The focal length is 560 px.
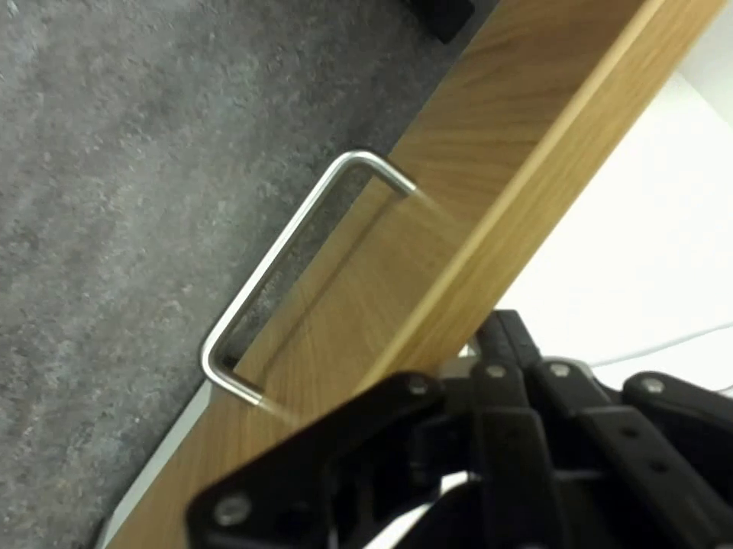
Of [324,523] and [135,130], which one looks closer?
[324,523]

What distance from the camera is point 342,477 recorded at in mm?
98

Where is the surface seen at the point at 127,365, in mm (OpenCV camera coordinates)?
(-452, 173, 1079)

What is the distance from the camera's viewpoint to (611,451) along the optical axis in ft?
0.300

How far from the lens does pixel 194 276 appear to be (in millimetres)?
1056

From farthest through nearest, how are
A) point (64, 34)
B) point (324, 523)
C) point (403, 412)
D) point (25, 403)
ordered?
1. point (25, 403)
2. point (64, 34)
3. point (403, 412)
4. point (324, 523)

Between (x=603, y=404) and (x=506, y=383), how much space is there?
20mm

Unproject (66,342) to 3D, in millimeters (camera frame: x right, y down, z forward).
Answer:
(-548, 126, 1046)

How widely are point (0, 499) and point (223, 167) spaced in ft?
2.500

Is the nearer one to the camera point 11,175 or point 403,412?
point 403,412

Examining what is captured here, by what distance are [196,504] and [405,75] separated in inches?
39.39

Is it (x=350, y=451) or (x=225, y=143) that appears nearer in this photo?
(x=350, y=451)

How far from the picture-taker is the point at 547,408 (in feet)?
0.386

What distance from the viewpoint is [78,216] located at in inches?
38.97

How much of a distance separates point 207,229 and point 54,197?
0.252 m

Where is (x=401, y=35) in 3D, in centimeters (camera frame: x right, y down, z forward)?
(6.2, -42.0, 97.9)

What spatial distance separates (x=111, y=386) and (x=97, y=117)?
49.6 cm

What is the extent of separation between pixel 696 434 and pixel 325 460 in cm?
7.2

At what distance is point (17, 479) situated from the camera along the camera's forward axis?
1085mm

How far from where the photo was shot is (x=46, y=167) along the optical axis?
0.959 meters

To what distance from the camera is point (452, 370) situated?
0.461 feet

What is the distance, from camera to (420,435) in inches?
4.66

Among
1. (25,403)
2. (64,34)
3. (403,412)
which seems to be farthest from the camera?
(25,403)
